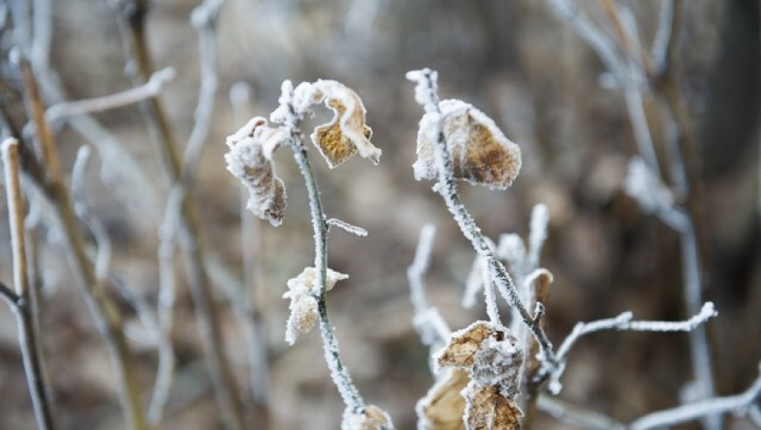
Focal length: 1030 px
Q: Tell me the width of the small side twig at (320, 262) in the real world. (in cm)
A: about 0.3 cm
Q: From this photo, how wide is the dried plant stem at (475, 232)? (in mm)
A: about 4 mm
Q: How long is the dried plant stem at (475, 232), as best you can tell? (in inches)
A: about 3.2 in
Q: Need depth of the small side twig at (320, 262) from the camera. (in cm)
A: about 27.0 cm
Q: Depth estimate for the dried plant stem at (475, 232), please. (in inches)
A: about 10.2 in
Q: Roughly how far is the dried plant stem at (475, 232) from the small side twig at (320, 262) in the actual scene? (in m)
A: about 0.042 m
